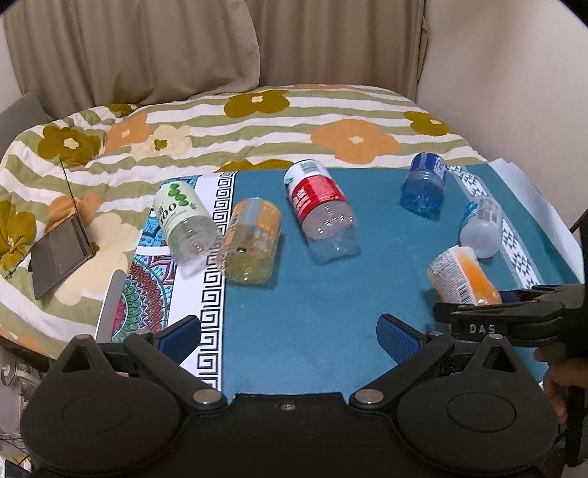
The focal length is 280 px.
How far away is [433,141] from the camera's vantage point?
0.76 metres

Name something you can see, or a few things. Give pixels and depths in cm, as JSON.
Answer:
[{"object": "floral quilt", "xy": [257, 124], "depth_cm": 84.5}, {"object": "dark laptop", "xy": [59, 254], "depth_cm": 52.9}, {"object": "teal mat", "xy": [313, 294], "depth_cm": 28.3}]

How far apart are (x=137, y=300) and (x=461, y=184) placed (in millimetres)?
515

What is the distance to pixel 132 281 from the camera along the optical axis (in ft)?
0.92

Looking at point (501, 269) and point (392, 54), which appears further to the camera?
point (392, 54)

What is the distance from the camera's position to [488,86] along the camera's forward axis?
0.67m

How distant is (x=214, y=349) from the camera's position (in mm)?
246

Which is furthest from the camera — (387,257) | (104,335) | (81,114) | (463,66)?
(81,114)

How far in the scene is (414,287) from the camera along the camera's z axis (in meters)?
0.28

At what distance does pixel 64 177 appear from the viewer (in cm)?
68.5

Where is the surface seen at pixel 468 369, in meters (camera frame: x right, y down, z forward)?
(0.056, 0.035, 0.066)

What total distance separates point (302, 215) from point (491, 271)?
0.860 ft

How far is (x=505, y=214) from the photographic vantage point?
0.35 metres

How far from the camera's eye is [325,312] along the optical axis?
0.886 ft

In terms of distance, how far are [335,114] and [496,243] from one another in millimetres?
778

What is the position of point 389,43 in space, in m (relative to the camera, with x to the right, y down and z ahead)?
(0.509, -1.062, 0.999)

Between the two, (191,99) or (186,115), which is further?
(191,99)

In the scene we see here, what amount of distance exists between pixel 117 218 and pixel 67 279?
0.21 m
